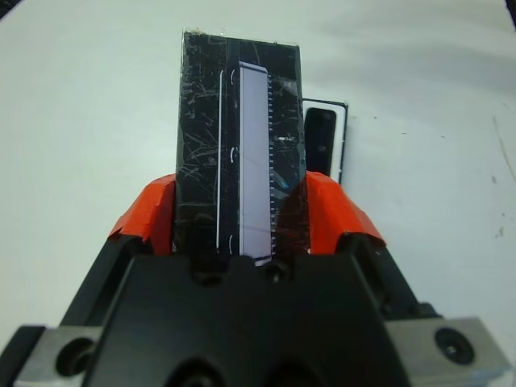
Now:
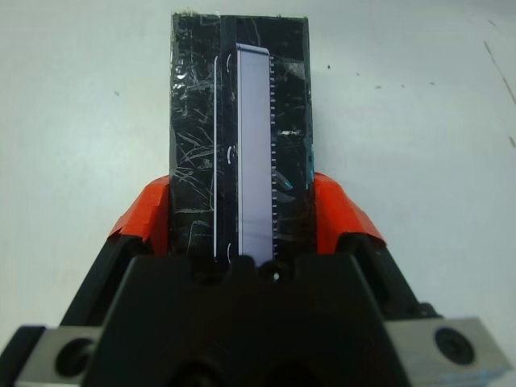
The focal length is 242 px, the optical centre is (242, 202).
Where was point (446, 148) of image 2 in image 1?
[442, 169]
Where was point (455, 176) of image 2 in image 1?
[443, 185]
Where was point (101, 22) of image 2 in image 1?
hidden
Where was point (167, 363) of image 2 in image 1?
on the gripper
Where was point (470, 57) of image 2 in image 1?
[478, 121]
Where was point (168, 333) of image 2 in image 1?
on the gripper
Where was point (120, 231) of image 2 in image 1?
on the gripper
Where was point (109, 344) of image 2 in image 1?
on the gripper
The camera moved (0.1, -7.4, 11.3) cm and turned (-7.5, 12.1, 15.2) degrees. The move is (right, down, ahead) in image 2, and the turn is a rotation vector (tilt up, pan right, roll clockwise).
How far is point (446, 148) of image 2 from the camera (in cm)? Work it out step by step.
Same point in image 1: (442, 169)
Lens distortion: small
With the camera's turn undone = (442, 169) rotated by (7.5, -12.1, -15.2) degrees = (356, 102)
Disparity in x = 356 - 446 = -90 px
Pixels from centre = 356 - 242 = 114 px
Depth = (focal length * move right - pixels from centre * move ahead) / disparity = (242 * 0.1 - 114 * 11.3) / (-90) = (24.2 - 1288.2) / (-90) = -1264 / (-90) = 14.0 cm
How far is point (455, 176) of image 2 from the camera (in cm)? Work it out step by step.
Same point in image 1: (443, 185)
Lens distortion: small
With the camera's turn undone = (443, 185) rotated by (7.5, -12.1, -15.2) degrees = (360, 116)
Disparity in x = 360 - 455 = -95 px
Pixels from centre = 360 - 242 = 118 px
Depth = (focal length * move right - pixels from centre * move ahead) / disparity = (242 * 0.1 - 118 * 11.3) / (-95) = (24.2 - 1333.4) / (-95) = -1309.2 / (-95) = 13.8 cm
